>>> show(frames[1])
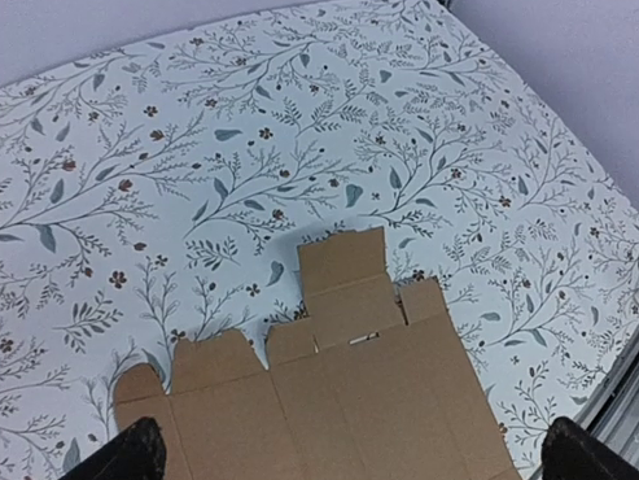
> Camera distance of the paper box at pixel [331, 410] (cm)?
37.1 cm
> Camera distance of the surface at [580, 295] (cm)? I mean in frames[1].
49.3 cm
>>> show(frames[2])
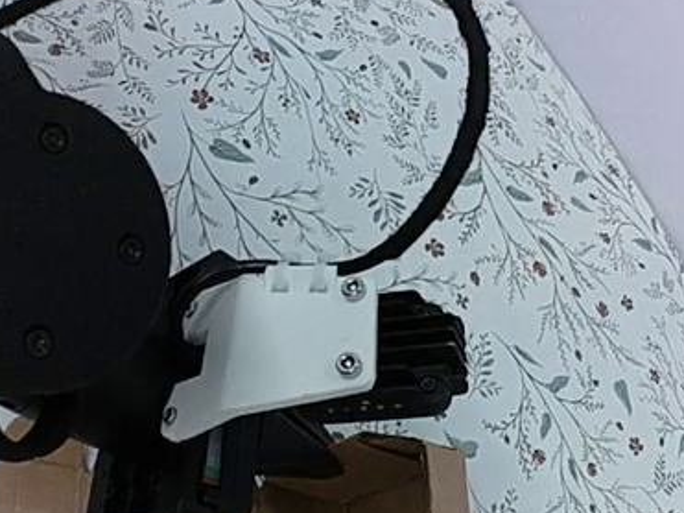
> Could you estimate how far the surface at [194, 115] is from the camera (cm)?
43.7 cm
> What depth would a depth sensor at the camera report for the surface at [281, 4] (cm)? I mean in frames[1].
63.8 cm
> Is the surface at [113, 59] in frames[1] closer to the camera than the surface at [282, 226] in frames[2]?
no
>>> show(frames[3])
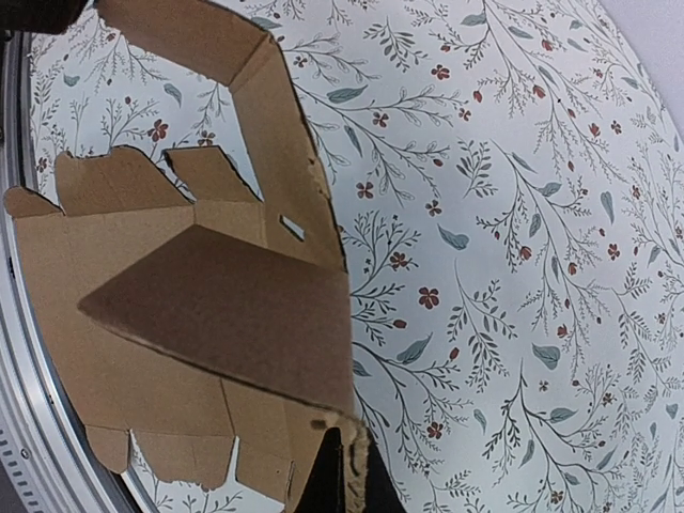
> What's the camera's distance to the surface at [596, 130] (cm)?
30.1 cm
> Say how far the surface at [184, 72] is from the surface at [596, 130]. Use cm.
40.5 cm
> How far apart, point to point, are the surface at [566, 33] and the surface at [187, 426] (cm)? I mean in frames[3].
53.8 cm
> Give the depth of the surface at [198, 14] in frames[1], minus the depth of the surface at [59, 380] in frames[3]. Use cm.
33.6 cm
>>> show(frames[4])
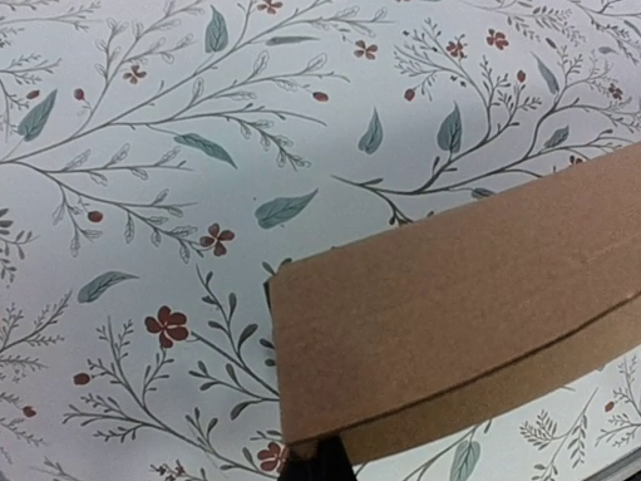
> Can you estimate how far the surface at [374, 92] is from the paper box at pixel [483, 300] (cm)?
15.6 cm
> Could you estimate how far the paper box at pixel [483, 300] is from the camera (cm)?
9.5 cm
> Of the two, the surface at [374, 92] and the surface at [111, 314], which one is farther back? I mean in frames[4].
the surface at [374, 92]
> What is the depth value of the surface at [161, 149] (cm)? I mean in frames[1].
46.3 cm
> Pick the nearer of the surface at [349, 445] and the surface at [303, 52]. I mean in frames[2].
the surface at [349, 445]
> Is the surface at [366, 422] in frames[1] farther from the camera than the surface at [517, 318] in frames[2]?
no
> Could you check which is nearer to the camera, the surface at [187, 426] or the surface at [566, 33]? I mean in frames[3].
the surface at [187, 426]
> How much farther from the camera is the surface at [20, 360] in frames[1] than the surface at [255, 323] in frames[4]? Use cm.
13.8 cm
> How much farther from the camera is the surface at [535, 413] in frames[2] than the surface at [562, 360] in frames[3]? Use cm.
16.8 cm
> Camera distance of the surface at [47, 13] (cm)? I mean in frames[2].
41.9 cm
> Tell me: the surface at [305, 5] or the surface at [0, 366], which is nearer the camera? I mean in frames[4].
the surface at [0, 366]
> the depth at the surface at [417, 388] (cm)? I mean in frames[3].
25.7 cm
